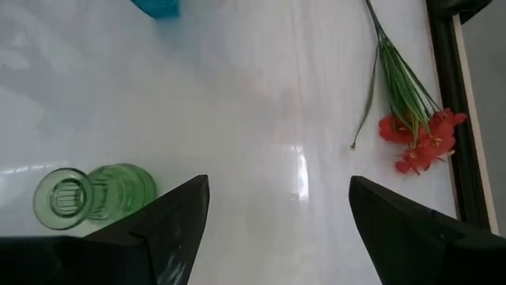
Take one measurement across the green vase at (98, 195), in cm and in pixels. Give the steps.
Real size ≈ 11.9 cm
Endpoints: (33, 201), (156, 191)
Size in pixels = √((156 - 33)² + (201 - 191)²) = 123 px
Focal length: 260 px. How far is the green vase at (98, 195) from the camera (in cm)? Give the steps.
Depth = focal length · real size / size in pixels = 260 · 11.9 / 123 = 25.2 cm
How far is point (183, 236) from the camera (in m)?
0.079
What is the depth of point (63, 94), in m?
0.360
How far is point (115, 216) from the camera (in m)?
0.260
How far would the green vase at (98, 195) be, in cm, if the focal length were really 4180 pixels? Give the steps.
Depth = focal length · real size / size in pixels = 4180 · 11.9 / 123 = 404.4 cm
